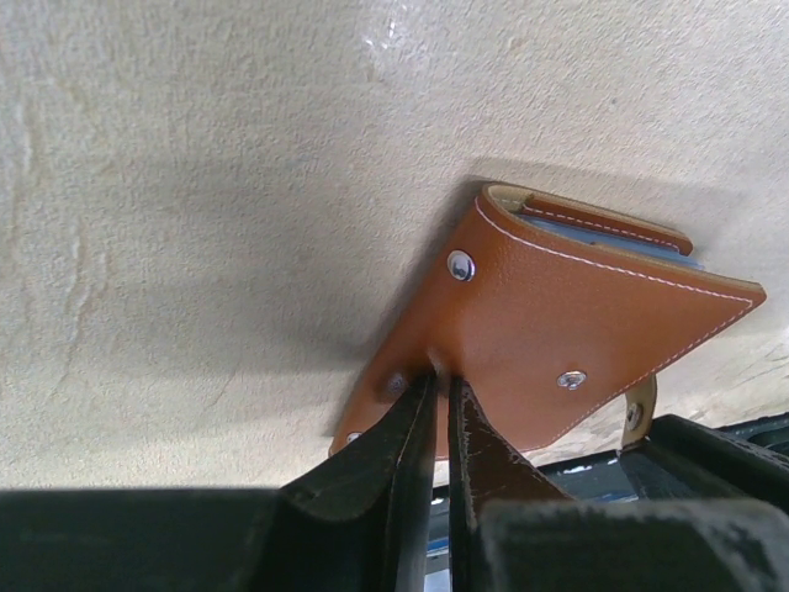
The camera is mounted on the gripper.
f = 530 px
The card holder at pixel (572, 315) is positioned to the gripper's right.
